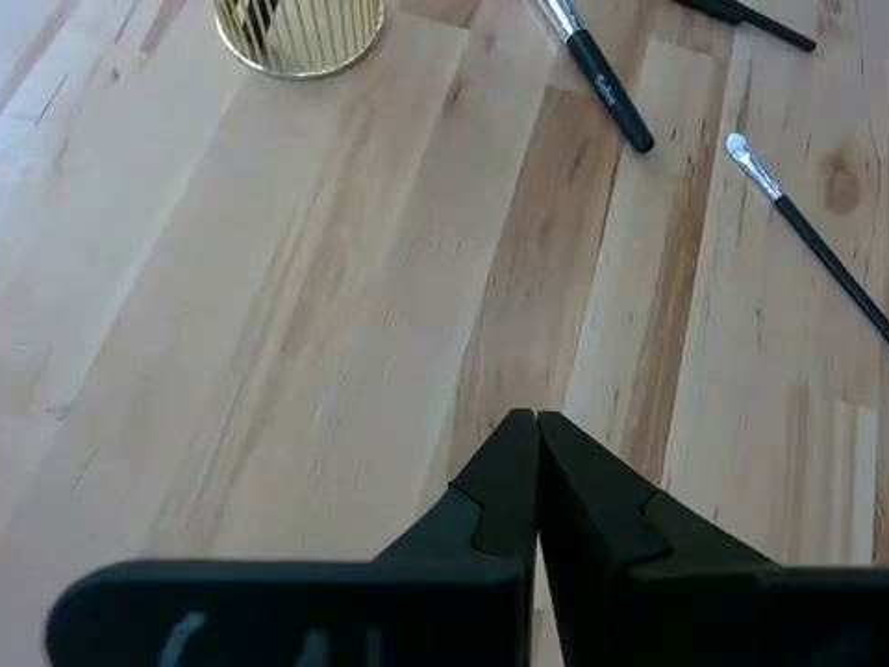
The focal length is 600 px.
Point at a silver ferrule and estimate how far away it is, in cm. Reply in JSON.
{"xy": [738, 147], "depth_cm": 28.9}
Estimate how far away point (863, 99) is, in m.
0.31
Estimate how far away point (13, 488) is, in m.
0.21
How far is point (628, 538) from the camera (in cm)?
6.3
